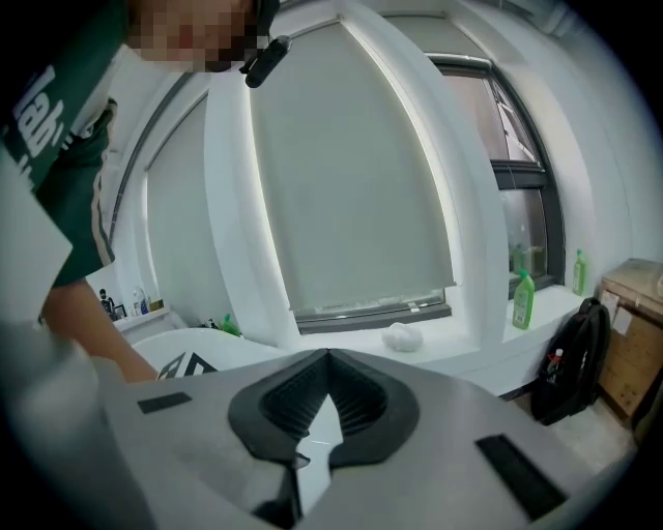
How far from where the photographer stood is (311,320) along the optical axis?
34.97 inches

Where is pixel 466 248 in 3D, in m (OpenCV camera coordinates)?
(0.453, -0.077, 0.432)

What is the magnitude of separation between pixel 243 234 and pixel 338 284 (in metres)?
0.427

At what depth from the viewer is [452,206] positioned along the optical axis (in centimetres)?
45.1

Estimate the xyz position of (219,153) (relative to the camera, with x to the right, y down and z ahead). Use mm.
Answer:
(-516, -540, 527)

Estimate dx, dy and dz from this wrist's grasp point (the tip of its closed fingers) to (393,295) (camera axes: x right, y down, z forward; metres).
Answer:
(0.251, 0.042, 0.492)

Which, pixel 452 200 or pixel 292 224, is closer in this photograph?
pixel 452 200

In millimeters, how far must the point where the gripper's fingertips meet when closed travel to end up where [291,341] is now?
697

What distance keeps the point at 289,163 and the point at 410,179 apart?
0.518m

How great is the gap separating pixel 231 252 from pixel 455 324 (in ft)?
3.273

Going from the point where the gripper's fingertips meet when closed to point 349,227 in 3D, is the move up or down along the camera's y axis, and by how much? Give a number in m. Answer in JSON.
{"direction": "up", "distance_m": 0.228}

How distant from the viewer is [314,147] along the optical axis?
572mm

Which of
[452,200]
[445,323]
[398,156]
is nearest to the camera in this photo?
[452,200]

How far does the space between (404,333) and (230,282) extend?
0.731 m

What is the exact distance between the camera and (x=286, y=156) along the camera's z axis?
1.990 feet

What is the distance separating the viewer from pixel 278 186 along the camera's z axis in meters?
0.642

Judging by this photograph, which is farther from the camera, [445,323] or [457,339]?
[445,323]

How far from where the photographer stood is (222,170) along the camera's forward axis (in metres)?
0.532

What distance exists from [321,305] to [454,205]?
657mm

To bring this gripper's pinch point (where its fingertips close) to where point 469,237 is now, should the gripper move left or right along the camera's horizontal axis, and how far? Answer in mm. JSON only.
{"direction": "right", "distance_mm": 448}

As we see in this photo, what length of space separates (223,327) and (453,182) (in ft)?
4.041

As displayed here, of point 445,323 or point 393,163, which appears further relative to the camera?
point 445,323

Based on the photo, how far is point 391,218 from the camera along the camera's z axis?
56.2cm

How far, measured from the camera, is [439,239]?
532 millimetres

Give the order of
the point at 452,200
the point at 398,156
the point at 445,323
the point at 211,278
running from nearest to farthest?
1. the point at 452,200
2. the point at 398,156
3. the point at 445,323
4. the point at 211,278

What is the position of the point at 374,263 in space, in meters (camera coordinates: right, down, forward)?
(0.167, -0.032, 0.603)

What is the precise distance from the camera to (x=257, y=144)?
0.624 metres
